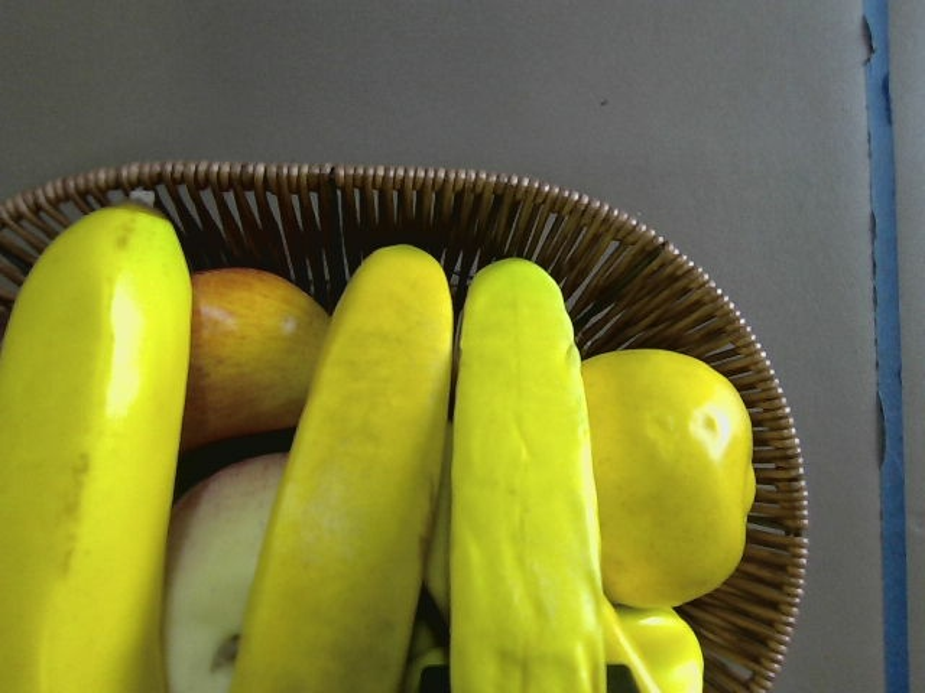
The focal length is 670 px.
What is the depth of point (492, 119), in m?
0.253
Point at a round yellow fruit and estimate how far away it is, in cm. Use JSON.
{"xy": [669, 419], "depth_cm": 18.3}
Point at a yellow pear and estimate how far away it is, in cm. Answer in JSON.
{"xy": [257, 325], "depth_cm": 19.4}
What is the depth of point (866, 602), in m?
0.265
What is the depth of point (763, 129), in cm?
25.9
